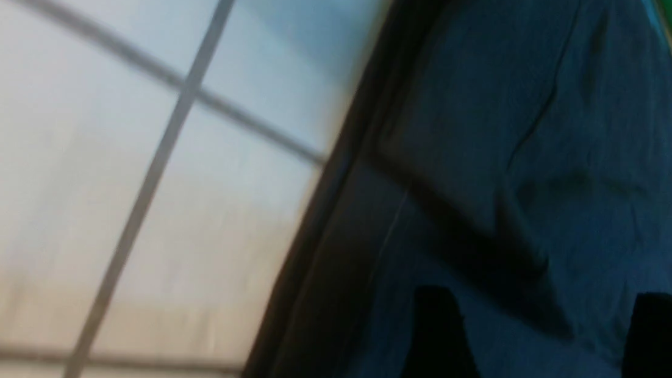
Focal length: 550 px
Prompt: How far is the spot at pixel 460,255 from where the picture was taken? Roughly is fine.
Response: 0.15 m

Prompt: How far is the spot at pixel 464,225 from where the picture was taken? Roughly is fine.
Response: 0.15 m

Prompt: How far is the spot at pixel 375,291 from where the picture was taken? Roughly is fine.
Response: 0.13 m

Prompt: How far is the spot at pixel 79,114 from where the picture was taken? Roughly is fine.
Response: 0.08 m

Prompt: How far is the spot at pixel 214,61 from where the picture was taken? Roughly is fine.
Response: 0.09 m

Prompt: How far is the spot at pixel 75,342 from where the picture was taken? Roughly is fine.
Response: 0.08 m

